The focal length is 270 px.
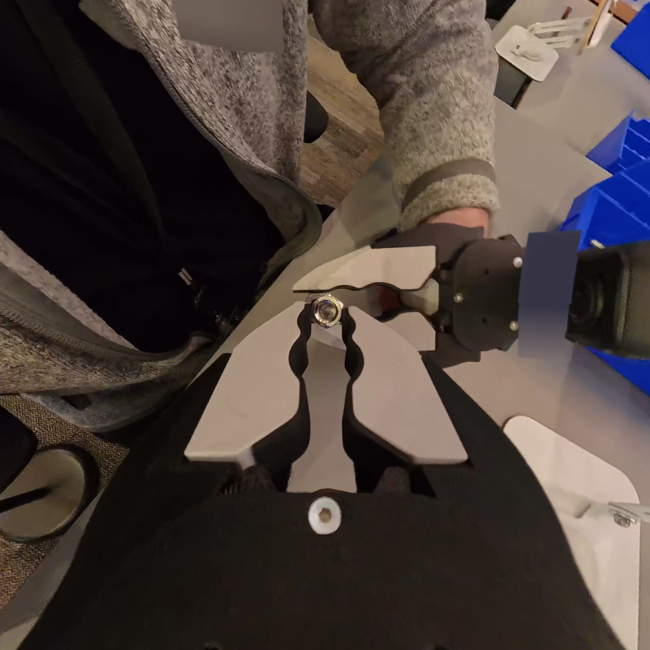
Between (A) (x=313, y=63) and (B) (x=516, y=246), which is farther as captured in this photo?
(A) (x=313, y=63)

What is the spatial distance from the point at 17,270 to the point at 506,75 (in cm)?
113.3

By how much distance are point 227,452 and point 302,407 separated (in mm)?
22

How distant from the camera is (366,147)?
5.095 ft

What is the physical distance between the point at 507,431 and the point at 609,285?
0.775ft

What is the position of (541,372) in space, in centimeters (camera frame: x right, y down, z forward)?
(25.4, 5.6, 31.9)

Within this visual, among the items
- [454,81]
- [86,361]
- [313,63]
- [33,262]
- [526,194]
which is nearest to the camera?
[33,262]

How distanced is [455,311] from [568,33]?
4.079 ft

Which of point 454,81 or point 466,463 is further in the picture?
point 454,81

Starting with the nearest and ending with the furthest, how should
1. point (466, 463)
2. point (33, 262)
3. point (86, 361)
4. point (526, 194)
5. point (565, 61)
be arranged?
point (466, 463), point (33, 262), point (86, 361), point (526, 194), point (565, 61)

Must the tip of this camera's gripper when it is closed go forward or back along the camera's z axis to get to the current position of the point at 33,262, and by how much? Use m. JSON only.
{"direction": "back", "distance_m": 0.022}

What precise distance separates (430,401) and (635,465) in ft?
1.359

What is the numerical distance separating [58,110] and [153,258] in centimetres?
8.8

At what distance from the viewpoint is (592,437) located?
1.002 feet

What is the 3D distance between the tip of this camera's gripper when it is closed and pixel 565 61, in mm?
1327

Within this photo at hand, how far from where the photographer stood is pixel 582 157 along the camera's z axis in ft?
1.587

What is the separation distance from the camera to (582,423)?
0.309 metres

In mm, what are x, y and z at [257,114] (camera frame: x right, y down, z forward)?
(-49, -151, 196)

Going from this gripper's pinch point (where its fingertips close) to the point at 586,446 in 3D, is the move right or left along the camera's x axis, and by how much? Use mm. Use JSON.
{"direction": "right", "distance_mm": 288}

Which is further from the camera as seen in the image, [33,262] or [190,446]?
[33,262]

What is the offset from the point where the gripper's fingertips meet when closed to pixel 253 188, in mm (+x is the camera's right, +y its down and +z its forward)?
(-60, -105, 80)

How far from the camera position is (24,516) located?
0.742m

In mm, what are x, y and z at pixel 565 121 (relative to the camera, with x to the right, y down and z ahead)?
(657, -558, 746)

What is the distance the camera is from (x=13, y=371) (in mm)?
129

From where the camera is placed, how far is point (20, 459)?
0.223 m

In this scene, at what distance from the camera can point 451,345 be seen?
182 millimetres

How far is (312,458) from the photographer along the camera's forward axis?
0.783 ft
